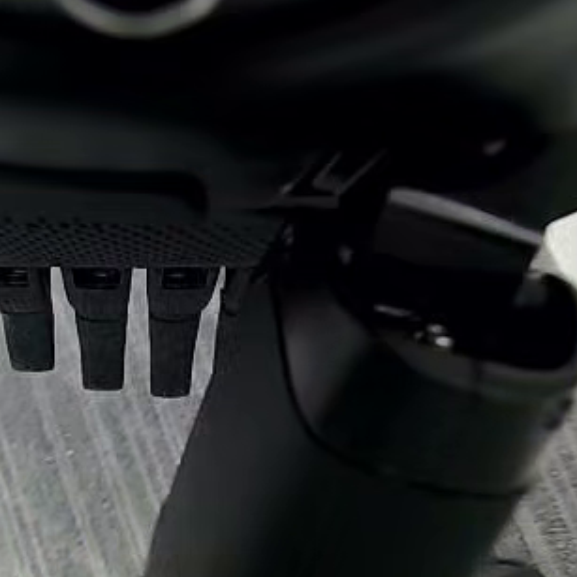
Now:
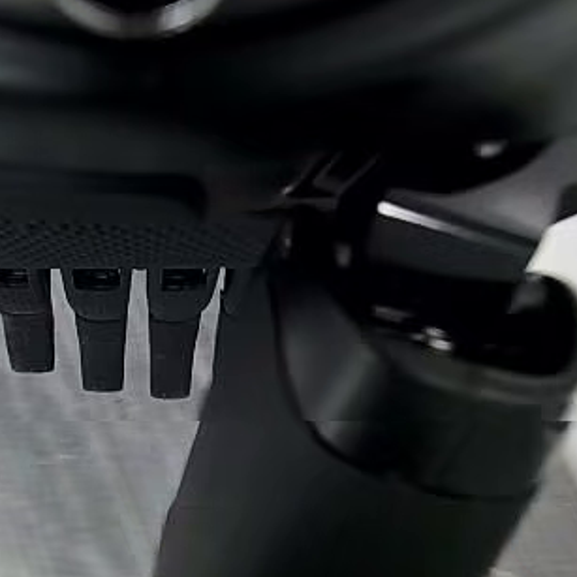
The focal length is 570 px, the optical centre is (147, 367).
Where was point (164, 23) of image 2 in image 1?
moved
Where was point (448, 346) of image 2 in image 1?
on the gripper
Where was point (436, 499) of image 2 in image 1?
on the gripper
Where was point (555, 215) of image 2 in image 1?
on the gripper
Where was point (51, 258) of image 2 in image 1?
on the gripper
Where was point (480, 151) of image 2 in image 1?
on the gripper
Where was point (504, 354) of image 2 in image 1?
on the gripper
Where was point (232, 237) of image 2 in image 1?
on the gripper
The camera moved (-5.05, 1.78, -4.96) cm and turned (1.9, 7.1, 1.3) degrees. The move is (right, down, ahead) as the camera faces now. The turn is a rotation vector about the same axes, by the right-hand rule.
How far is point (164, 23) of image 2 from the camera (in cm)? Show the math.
Same point in image 1: it moved, so can't triangulate
Estimated depth ~ 4.8 cm
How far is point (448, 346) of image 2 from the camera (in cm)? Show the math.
Same point in image 1: it moves with the camera, so can't triangulate
Estimated depth ~ 5.3 cm
